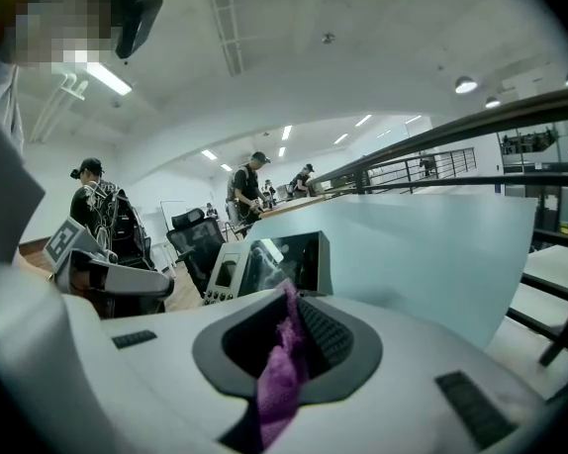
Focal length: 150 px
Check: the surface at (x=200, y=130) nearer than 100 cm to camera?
no
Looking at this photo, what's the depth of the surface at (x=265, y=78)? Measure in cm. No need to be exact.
202 cm
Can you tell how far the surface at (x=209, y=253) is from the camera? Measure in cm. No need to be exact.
137 cm
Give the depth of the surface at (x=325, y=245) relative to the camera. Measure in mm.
145 mm
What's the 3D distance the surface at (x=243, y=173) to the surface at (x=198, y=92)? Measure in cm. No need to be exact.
204 cm
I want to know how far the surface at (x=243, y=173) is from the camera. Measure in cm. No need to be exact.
197 cm
